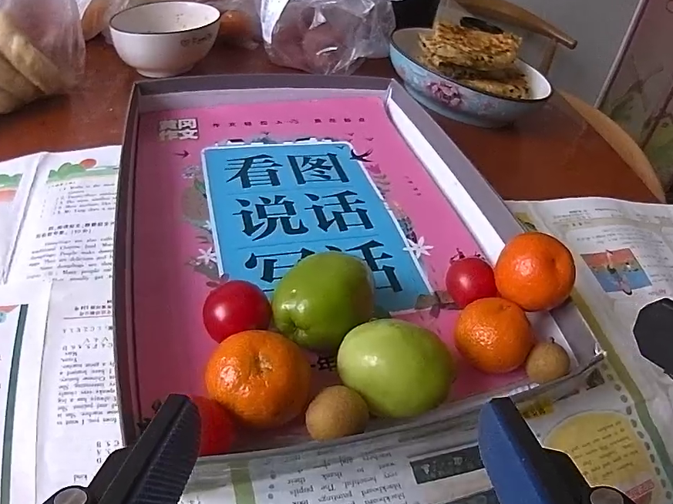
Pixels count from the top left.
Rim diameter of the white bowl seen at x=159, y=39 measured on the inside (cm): 10.9 cm
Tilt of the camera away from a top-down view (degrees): 47°
